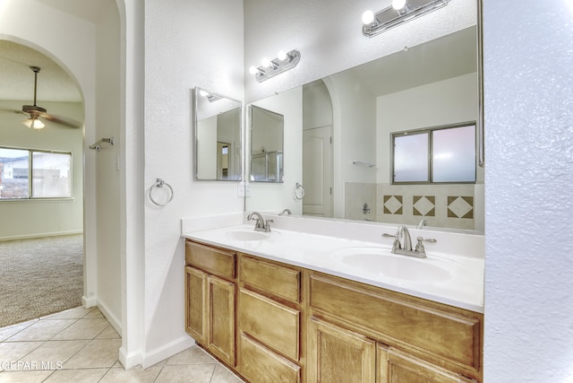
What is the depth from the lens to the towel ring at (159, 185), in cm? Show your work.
Opposite edges: (151, 185), (170, 202)
Physical size across the view ≈ 16.5 cm
Size in the image = √((170 - 151)² + (202 - 185)²) = 25 px
Focal length ≈ 260 px
Depth = focal length × physical size / size in the image = 260 × 16.5 / 25 = 171.6 cm
